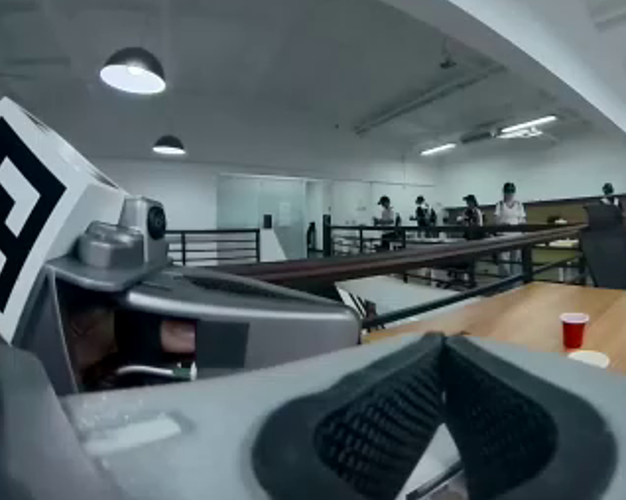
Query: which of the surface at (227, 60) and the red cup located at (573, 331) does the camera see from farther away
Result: surface at (227, 60)
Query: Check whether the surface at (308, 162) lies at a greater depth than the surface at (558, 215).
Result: Yep
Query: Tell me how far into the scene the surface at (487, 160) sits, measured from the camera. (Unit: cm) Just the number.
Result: 534
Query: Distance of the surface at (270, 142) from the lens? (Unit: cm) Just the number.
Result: 610
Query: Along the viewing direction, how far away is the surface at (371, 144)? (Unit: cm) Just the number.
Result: 641
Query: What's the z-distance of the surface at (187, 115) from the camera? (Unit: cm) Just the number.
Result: 551
